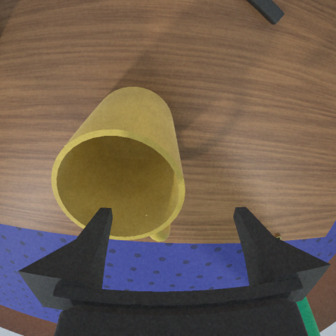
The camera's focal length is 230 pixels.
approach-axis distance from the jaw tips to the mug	71 millimetres
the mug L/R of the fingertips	left
